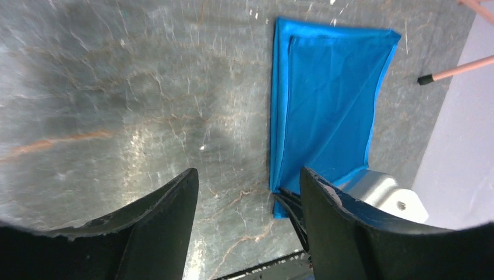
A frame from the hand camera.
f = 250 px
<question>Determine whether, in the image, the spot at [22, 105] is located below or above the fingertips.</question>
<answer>above</answer>
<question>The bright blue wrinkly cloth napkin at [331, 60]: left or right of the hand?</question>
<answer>right</answer>
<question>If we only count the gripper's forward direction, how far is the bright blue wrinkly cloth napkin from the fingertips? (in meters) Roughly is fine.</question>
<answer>0.19 metres</answer>
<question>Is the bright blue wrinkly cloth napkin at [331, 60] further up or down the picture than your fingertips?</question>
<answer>up</answer>
